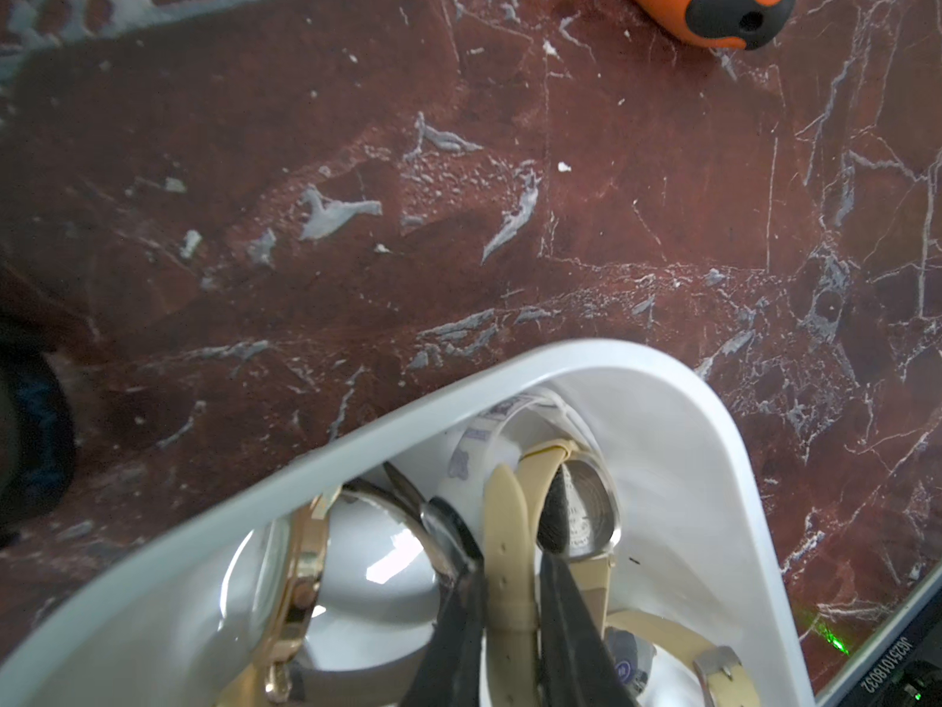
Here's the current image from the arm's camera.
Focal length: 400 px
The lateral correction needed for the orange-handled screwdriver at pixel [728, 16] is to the right.
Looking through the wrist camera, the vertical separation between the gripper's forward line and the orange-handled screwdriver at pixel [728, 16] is 125 millimeters up.
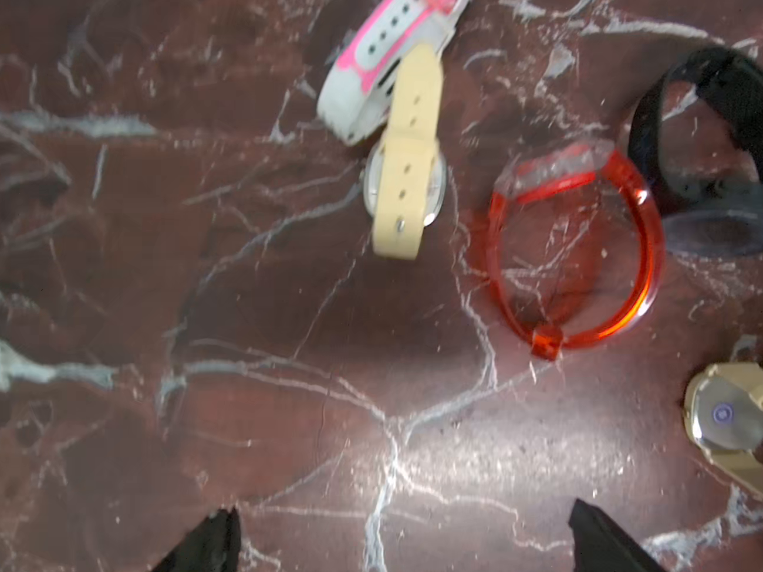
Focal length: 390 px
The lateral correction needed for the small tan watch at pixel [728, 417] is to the right.
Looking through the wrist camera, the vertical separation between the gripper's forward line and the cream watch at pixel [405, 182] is 66 millimeters up.
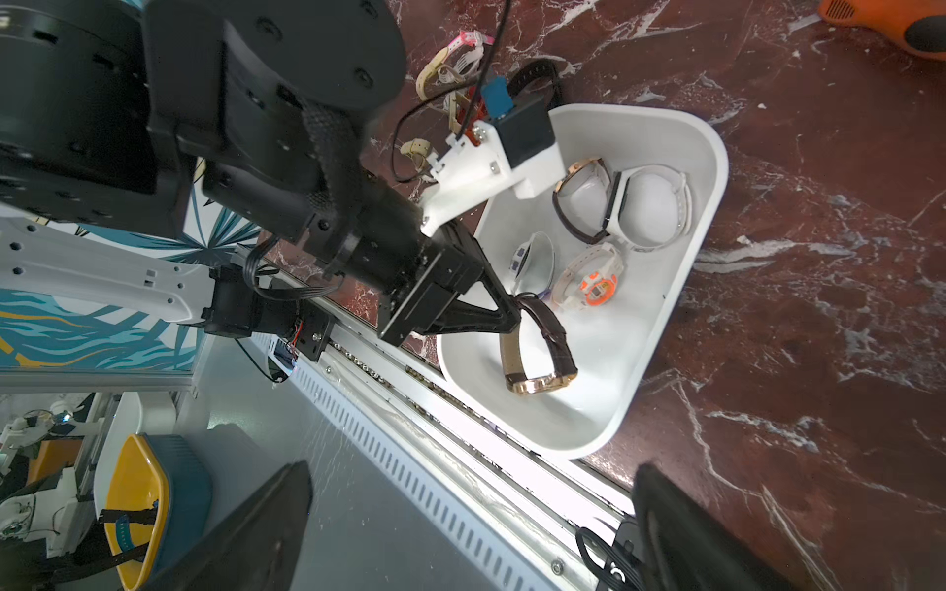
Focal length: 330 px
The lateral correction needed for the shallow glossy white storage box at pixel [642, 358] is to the right.
